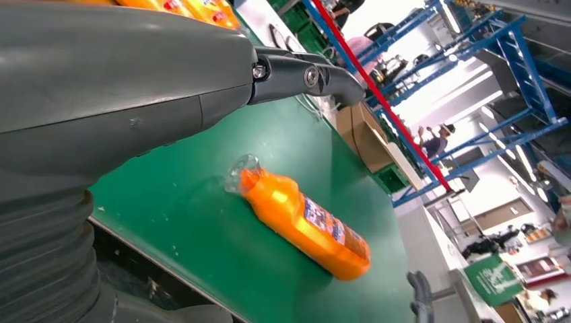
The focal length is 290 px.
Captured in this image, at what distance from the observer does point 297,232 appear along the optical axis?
1.371 feet

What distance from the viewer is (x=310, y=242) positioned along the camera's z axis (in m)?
0.428

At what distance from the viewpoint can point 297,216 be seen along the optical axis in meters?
0.413
